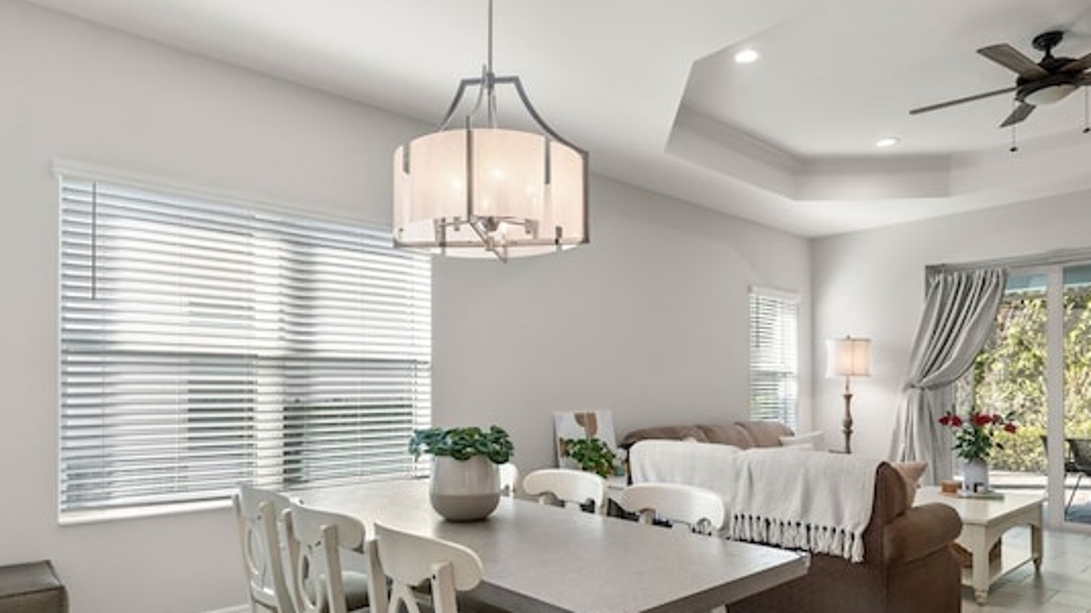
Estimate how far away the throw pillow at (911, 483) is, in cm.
337.9
